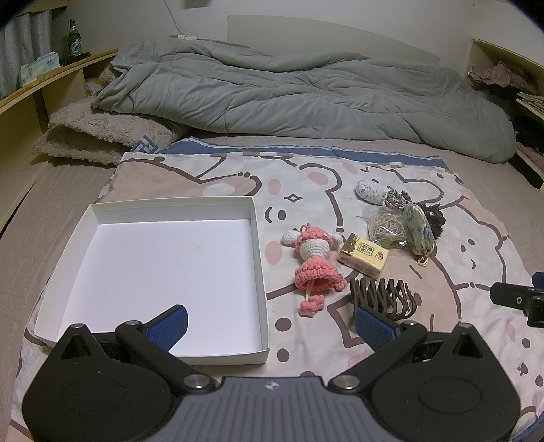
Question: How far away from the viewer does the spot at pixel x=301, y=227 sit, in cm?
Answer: 43.1 centimeters

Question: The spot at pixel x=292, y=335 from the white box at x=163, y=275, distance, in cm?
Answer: 20.8 centimeters

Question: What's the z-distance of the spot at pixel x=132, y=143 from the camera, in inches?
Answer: 22.4 inches

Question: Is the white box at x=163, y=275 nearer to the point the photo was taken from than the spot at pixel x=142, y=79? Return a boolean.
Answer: true

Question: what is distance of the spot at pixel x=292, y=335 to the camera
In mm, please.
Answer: 311 millimeters

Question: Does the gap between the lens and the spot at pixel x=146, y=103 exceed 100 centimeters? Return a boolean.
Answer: false

